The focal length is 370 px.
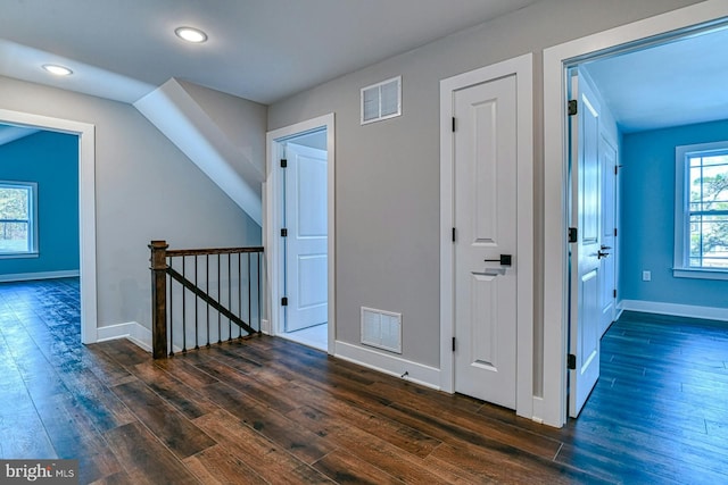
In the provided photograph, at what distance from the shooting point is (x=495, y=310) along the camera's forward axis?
2316 mm

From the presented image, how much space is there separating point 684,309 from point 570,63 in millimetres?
4428

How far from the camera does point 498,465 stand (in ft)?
5.70

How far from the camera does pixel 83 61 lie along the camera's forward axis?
114 inches

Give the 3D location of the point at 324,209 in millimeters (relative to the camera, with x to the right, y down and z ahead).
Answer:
(-464, -390, 4395)

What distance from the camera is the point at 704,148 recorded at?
455 centimetres

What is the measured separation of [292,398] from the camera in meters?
2.46

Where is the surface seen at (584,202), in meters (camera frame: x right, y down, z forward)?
(1.35, -0.24, 2.28)

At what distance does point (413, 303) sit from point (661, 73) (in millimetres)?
2800

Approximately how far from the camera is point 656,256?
4.91 meters

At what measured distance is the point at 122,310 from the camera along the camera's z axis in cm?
394

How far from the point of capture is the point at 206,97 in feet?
11.2

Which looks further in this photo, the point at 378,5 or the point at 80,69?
the point at 80,69

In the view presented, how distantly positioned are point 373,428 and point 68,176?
966 centimetres

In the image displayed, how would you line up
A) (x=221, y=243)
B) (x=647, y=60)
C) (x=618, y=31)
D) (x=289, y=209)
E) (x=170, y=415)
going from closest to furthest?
(x=618, y=31) < (x=170, y=415) < (x=647, y=60) < (x=289, y=209) < (x=221, y=243)

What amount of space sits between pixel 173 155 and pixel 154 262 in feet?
5.37

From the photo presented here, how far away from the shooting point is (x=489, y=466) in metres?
1.73

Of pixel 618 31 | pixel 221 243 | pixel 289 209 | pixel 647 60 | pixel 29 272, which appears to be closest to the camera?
pixel 618 31

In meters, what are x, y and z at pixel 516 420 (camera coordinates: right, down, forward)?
(0.88, 1.03, 2.15)

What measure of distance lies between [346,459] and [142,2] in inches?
106

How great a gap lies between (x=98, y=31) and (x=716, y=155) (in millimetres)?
6412

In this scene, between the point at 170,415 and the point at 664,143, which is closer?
the point at 170,415

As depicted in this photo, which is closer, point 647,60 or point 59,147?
point 647,60
